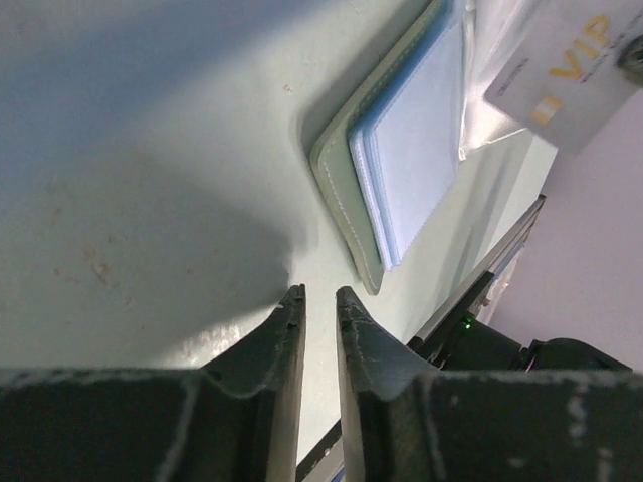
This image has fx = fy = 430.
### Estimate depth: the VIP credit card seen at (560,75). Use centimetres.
around 18.1 cm

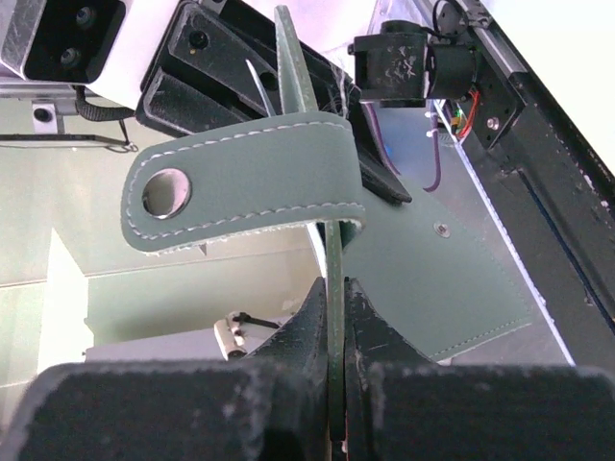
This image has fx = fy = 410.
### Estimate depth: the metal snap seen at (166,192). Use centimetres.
around 8.7 cm

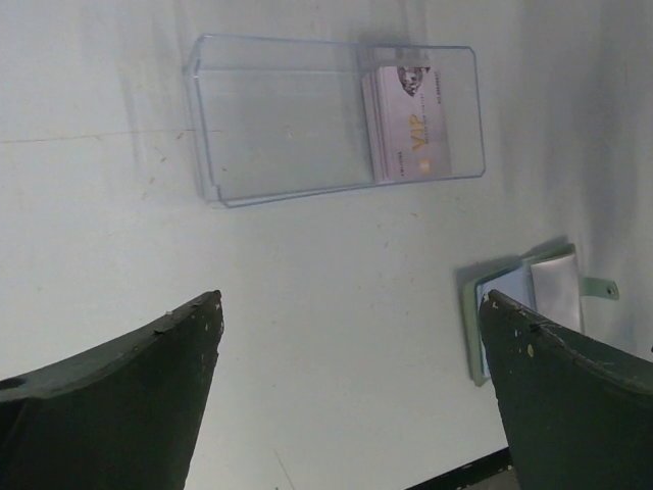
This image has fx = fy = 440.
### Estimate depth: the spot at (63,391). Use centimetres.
around 7.2 cm

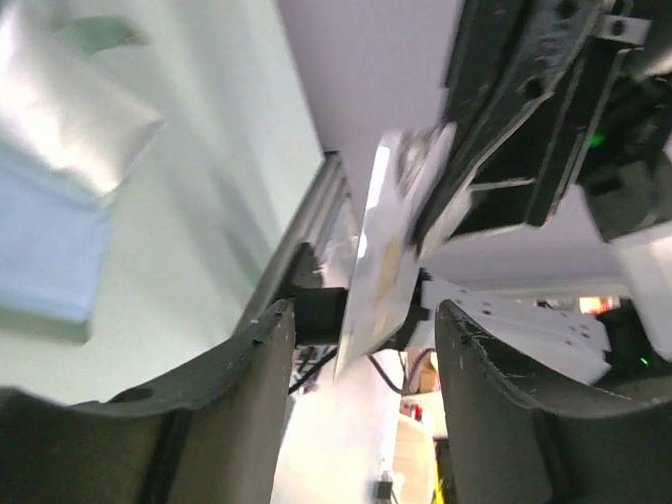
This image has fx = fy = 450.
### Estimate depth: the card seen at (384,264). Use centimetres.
around 15.5 cm

